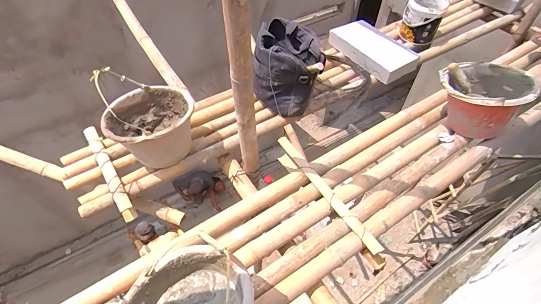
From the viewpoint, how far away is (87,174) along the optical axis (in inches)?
43.86

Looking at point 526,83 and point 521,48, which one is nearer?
point 526,83

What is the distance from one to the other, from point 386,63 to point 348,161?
2.266 ft

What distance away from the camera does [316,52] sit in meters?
1.117

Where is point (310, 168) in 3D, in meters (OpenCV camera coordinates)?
(0.146, 0.058, 1.110)

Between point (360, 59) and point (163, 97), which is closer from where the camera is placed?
point (163, 97)

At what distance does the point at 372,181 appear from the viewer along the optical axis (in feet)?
3.550

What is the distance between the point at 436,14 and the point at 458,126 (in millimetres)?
648

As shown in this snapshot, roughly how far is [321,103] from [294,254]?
654 mm

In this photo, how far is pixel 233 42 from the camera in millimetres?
724

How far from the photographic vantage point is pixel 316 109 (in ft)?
4.331

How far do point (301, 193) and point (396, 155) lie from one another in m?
0.411

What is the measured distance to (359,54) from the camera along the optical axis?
145.6 cm

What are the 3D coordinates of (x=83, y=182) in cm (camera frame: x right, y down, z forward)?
(-64.8, 10.7, 110.6)

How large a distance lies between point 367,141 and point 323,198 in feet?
1.015

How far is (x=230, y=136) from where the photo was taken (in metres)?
1.206

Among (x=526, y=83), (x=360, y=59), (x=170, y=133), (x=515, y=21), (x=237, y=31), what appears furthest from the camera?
(x=515, y=21)

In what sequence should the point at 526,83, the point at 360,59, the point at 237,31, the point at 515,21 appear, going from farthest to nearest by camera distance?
1. the point at 515,21
2. the point at 360,59
3. the point at 526,83
4. the point at 237,31

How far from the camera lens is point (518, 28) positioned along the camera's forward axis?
1.867m

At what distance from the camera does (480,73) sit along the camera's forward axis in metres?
1.206

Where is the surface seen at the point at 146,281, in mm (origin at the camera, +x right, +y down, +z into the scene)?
(-284, 297, 723)

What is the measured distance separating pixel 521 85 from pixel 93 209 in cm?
157.8

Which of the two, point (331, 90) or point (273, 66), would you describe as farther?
point (331, 90)
